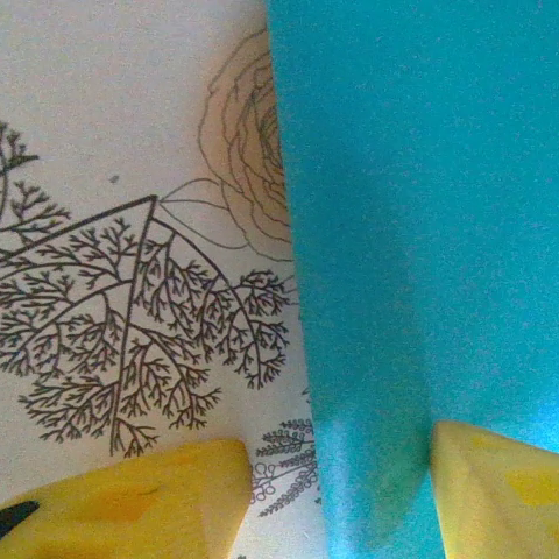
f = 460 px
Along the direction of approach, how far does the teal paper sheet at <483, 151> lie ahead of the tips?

1.8cm

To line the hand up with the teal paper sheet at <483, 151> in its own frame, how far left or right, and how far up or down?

right: 2.8cm / up: 5.6cm

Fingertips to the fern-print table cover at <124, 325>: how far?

4.8cm

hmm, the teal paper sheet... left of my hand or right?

right

